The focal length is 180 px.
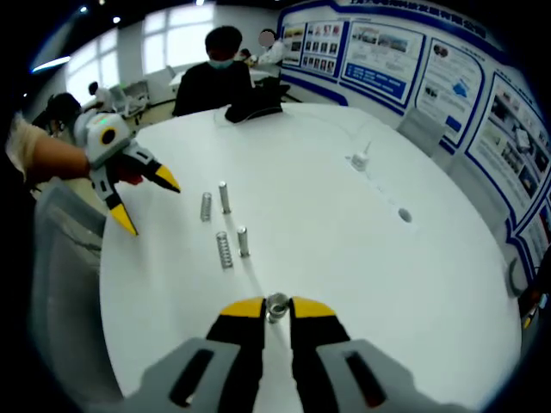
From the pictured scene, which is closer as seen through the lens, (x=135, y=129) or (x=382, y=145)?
(x=382, y=145)

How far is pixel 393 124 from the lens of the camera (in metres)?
1.669

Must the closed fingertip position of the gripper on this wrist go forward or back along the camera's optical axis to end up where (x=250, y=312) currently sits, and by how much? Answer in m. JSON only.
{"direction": "back", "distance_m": 0.045}

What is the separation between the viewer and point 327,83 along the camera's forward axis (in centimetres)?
236.7

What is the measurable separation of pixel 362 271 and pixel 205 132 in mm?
527

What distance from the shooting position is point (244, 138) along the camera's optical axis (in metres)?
0.455

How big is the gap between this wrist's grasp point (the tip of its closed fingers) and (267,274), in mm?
105

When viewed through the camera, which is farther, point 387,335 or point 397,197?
point 397,197

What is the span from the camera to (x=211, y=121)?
53.0 cm

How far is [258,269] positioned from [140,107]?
2.790 metres

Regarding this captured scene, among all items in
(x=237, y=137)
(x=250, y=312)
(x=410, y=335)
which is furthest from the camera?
(x=237, y=137)

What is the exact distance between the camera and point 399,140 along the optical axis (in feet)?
2.155

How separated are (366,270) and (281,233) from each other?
144 mm

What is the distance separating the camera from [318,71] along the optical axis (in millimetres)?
2414

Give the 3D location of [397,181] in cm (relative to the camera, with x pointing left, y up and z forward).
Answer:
(-32.3, 8.4, 41.3)

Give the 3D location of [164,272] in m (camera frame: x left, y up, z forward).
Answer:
(0.159, -0.083, 0.206)

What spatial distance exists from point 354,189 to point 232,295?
1.013ft

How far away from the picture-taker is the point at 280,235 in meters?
0.270

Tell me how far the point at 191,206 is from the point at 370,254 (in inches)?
12.22

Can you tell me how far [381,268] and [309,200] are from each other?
0.173m

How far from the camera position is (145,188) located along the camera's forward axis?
0.306 meters

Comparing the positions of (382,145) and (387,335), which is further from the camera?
(382,145)

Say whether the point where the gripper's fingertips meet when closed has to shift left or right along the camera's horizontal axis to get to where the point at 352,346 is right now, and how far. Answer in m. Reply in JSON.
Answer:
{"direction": "right", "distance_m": 0.023}

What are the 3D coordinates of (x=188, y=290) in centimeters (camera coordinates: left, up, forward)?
(11.5, -10.0, 19.8)

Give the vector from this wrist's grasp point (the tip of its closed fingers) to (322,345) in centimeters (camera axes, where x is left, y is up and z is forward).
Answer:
(-1.3, 1.0, -7.0)

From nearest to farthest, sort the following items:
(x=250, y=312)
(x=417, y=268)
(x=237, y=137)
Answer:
(x=250, y=312) < (x=417, y=268) < (x=237, y=137)

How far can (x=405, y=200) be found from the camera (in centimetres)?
36.4
